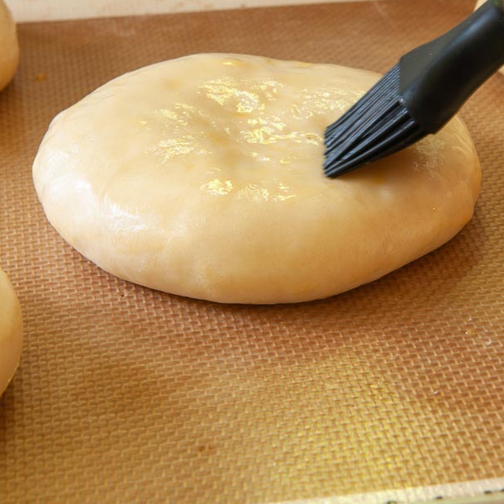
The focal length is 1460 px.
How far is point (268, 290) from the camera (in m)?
0.371
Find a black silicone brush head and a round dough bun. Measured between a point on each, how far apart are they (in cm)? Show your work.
Black silicone brush head: at (424, 89), depth ~ 35.8 cm
Round dough bun: at (244, 181), depth ~ 37.5 cm
Difference in the image plane ~ 5.0 cm
Depth difference = 37.5 - 35.8 = 1.7 cm
Distance = sqrt(difference in the image plane**2 + depth difference**2) = sqrt(5.0**2 + 1.7**2) = 5.3 cm
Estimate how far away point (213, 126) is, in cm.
39.7
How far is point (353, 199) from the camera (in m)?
0.377
